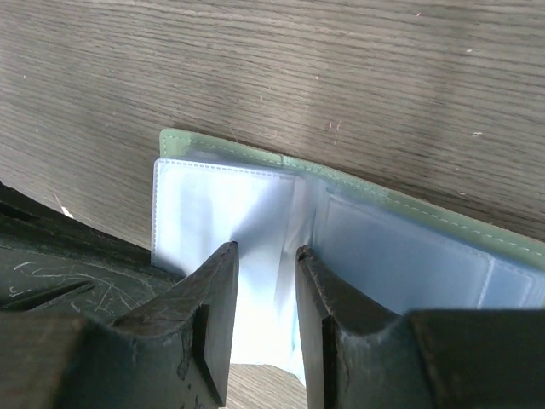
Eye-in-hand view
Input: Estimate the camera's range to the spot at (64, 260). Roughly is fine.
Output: Roughly 127 mm.
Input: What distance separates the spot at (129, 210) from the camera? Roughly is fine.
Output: Roughly 200 mm.
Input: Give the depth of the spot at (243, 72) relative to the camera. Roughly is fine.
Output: Roughly 140 mm.
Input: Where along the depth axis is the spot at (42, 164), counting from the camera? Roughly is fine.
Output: Roughly 227 mm.
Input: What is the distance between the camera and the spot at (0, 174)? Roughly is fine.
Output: Roughly 256 mm.
